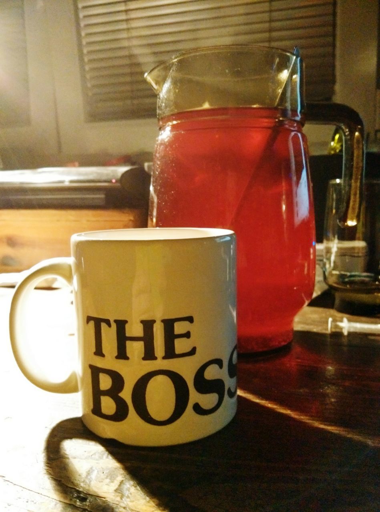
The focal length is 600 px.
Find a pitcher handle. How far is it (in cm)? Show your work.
Location: (349, 153)
Edge pixels: (334, 103), (356, 224)
Apparent size = √((356 − 334)² + (224 − 103)²) = 123 px
Real size ≈ 8.5 cm
Distance from the camera = focal length × real size / apparent size = 600 × 8.5 / 123 = 41.5 cm
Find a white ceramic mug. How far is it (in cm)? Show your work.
Location: (146, 332)
Edge pixels: (120, 231), (174, 443)
Apparent size = √((174 − 120)² + (443 − 231)²) = 219 px
Real size ≈ 10.6 cm
Distance from the camera = focal length × real size / apparent size = 600 × 10.6 / 219 = 29.0 cm
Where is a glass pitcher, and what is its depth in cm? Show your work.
Location: (248, 173)
Edge pixels: (217, 48), (288, 340)
Apparent size = √((288 − 217)² + (340 − 48)²) = 301 px
Real size ≈ 19.3 cm
Distance from the camera = focal length × real size / apparent size = 600 × 19.3 / 301 = 38.5 cm
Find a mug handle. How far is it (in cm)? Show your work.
Location: (19, 329)
Edge pixels: (37, 263), (38, 387)
Apparent size = √((38 − 37)² + (387 − 263)²) = 124 px
Real size ≈ 6.3 cm
Distance from the camera = focal length × real size / apparent size = 600 × 6.3 / 124 = 30.5 cm
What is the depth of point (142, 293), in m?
0.286
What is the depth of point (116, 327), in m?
0.290
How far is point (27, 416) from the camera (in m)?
0.320
